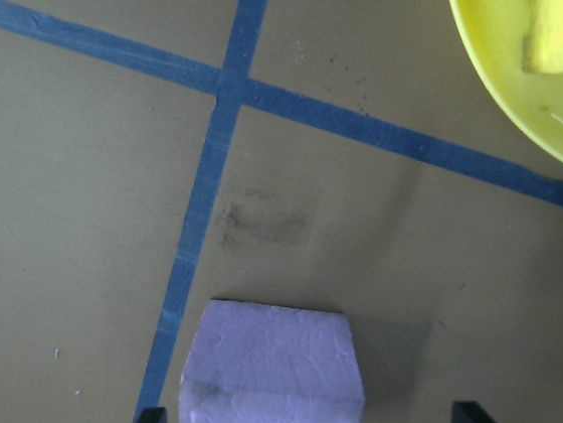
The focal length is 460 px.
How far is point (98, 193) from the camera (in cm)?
19.2
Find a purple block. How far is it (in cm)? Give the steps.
Location: (272, 400)
Edge pixels: (181, 391), (363, 394)
Apparent size = √((363 - 181)² + (394 - 391)²) = 182 px
True size ≈ 5.9 cm
Distance from the camera = focal length × true size / apparent size = 460 × 5.9 / 182 = 14.9 cm
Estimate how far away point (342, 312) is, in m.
0.20
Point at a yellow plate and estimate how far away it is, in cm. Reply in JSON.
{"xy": [549, 106], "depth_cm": 16.0}
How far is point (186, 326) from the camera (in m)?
0.21
